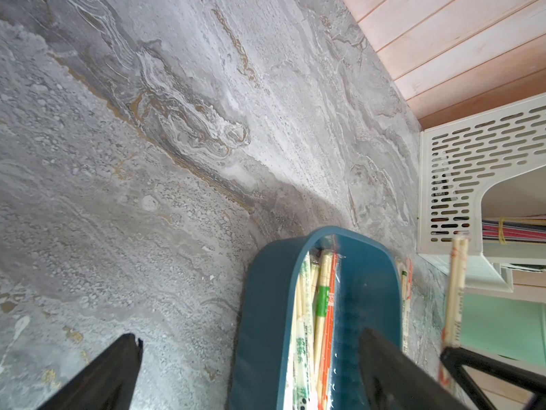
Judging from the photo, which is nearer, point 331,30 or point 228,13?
point 228,13

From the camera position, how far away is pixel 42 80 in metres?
0.115

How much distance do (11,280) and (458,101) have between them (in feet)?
2.326

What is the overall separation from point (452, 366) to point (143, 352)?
262mm

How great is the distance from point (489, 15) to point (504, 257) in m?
0.351

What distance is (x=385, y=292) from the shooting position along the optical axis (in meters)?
0.229

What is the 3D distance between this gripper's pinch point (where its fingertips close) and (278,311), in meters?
0.052

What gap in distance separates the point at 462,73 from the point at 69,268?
0.642 meters

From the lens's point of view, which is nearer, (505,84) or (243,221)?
(243,221)

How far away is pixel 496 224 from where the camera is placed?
399 mm

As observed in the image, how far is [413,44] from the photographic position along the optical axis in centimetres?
44.2

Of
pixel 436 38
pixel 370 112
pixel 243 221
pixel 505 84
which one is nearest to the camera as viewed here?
pixel 243 221

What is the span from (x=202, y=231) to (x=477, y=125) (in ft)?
1.763

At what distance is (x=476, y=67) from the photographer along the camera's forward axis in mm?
465

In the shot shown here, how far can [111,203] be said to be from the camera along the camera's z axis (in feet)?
0.434

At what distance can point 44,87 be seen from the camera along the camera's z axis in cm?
11.6

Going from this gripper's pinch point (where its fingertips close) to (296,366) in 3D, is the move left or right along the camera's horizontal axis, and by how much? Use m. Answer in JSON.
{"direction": "right", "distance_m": 0.028}

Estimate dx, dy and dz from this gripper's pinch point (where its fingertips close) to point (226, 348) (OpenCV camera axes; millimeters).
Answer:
(-27, 53, 81)

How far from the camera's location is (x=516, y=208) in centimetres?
40.6

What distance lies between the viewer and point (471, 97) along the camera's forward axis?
51.9 centimetres

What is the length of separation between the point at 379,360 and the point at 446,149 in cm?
52.2

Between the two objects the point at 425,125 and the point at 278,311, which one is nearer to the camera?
the point at 278,311

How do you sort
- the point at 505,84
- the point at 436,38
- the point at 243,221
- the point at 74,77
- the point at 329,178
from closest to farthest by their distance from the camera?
the point at 74,77 < the point at 243,221 < the point at 329,178 < the point at 436,38 < the point at 505,84

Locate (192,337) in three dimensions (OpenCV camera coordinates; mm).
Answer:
(-58, 89, 158)

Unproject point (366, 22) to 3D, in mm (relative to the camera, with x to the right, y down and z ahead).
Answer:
(155, -291, 419)

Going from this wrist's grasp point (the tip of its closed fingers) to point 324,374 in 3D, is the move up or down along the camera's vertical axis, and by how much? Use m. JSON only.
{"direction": "down", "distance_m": 0.092}

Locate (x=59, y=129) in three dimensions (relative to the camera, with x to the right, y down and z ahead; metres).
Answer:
(-0.122, -0.040, 0.118)
